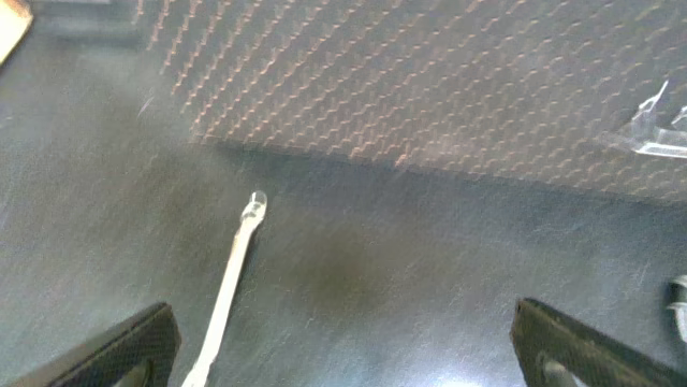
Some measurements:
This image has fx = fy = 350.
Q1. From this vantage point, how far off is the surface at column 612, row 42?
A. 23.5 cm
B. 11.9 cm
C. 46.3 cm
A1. A. 23.5 cm

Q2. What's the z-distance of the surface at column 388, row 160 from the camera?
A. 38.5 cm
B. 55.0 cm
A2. A. 38.5 cm

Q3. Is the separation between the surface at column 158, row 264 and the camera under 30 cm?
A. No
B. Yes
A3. A. No

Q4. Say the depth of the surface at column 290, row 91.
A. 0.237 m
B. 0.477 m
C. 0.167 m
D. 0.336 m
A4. D. 0.336 m

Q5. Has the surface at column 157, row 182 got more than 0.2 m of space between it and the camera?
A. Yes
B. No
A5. A. Yes

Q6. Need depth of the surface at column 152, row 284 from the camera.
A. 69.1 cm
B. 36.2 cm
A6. B. 36.2 cm

